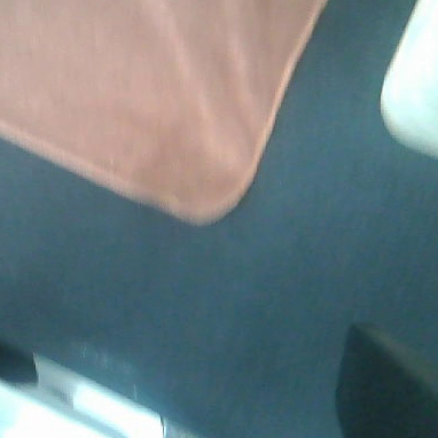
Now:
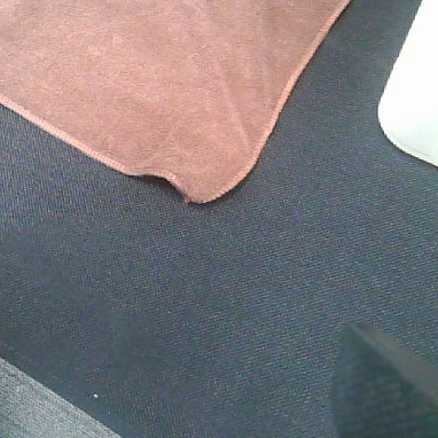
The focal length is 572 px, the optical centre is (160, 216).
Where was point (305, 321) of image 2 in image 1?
[309, 316]
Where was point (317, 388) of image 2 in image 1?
[321, 372]
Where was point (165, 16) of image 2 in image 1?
[146, 1]
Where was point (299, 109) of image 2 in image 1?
[295, 98]
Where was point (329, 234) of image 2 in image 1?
[329, 231]
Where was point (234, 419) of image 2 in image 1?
[253, 404]
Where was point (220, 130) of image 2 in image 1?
[217, 133]
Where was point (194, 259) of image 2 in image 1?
[206, 270]
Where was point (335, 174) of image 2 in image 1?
[333, 168]
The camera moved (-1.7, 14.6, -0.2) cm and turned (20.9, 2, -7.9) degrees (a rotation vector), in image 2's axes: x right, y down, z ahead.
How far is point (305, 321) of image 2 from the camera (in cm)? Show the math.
Same point in image 1: (309, 316)
Lens distortion: small
With the camera's turn undone = (309, 316) rotated by (-20.9, -2, 7.9) degrees = (276, 577)
Disparity in y = 577 − 321 = 256 px
Pixels from centre = 577 − 216 = 361 px
Depth = (focal length × move down − pixels from centre × move ahead) / disparity = (572 × 14.6 − 361 × (-0.2)) / 256 = (8351.2 − (-72.2)) / 256 = 8423.4 / 256 = 32.9 cm
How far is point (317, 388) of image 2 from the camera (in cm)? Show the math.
Same point in image 1: (321, 372)
Lens distortion: small
With the camera's turn undone = (321, 372) rotated by (-20.9, -2, 7.9) degrees = (286, 656)
Disparity in y = 656 − 388 = 268 px
Pixels from centre = 656 − 216 = 440 px
Depth = (focal length × move down − pixels from centre × move ahead) / disparity = (572 × 14.6 − 440 × (-0.2)) / 268 = (8351.2 − (-88)) / 268 = 8439.2 / 268 = 31.5 cm
